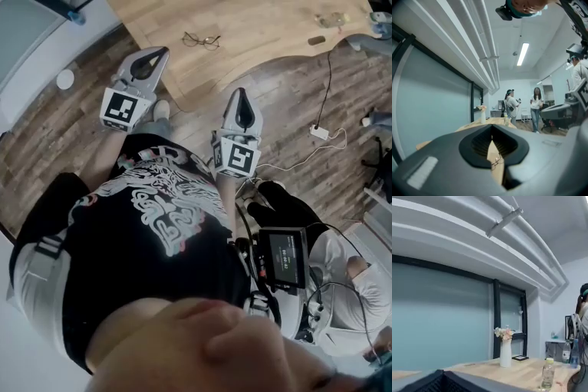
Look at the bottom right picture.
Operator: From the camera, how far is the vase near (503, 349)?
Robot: about 36.2in
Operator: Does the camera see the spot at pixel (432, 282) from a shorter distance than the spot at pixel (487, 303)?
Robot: yes
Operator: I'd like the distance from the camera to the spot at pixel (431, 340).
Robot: about 39.1in
